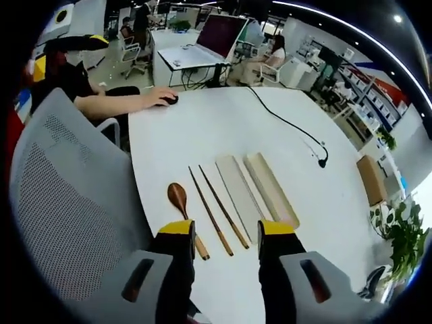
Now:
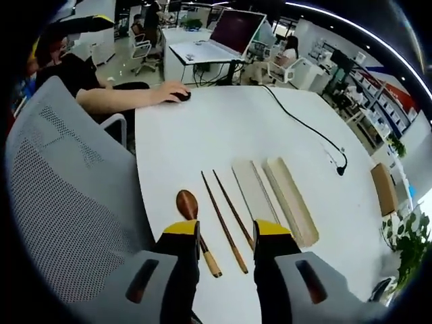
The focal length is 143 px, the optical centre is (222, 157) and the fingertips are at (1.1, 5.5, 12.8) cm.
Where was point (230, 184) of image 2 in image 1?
[214, 177]
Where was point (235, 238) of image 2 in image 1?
[220, 224]
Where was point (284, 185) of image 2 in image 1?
[264, 178]
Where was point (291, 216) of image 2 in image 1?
[271, 205]
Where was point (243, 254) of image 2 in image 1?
[227, 238]
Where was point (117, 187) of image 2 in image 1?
[114, 186]
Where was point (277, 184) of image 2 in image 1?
[257, 177]
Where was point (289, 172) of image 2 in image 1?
[268, 165]
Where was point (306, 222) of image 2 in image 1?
[287, 212]
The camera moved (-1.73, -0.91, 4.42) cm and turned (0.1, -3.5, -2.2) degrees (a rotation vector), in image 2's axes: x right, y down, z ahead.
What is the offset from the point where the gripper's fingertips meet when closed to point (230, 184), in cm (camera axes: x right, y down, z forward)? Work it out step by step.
Same point in image 1: (214, 177)
Lens distortion: small
Corrected for the turn = (214, 177) rotated by (-0.1, 3.5, 2.2) degrees = (222, 177)
Parallax in x = 222 − 230 = -8 px, too small to triangulate
Depth by eye ≈ 30.6 cm
Right of the camera = (x − centre x) × depth / focal length = (230 − 222) × 30.6 / 143 = 1.7 cm
Down from the camera = (y − centre y) × depth / focal length = (184 − 157) × 30.6 / 143 = 5.8 cm
From the fingertips = (right, down, depth) − fingertips = (1.7, 5.8, 30.6) − (1.1, 5.5, 12.8) = (0.6, 0.3, 17.8) cm
Between the fingers? no
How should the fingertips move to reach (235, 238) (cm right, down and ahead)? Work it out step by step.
Same point in image 1: (220, 224)
Lens distortion: too large to triangulate
Depth by eye ≈ 23.9 cm
Right of the camera ≈ 2.4 cm
Down from the camera ≈ 15.4 cm
From the fingertips = (right, down, depth) − fingertips = (2.4, 15.4, 23.9) − (1.1, 5.5, 12.8) = (1.3, 9.9, 11.1) cm
Between the fingers? no
